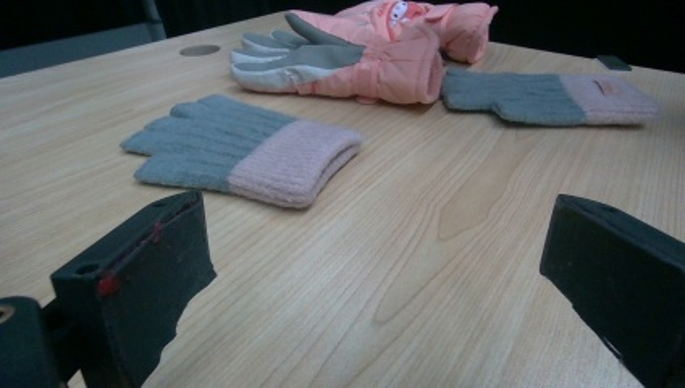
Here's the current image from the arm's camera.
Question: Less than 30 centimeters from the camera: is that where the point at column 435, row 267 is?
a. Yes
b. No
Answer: a. Yes

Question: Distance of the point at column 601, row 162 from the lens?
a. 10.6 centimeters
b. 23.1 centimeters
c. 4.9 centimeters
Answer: b. 23.1 centimeters

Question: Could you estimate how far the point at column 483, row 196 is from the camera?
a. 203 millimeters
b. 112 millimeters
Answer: a. 203 millimeters

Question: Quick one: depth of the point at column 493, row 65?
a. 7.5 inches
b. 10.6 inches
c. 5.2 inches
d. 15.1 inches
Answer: d. 15.1 inches

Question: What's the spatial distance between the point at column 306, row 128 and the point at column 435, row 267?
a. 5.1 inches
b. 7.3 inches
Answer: a. 5.1 inches

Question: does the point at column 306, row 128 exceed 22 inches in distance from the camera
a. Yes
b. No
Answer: b. No

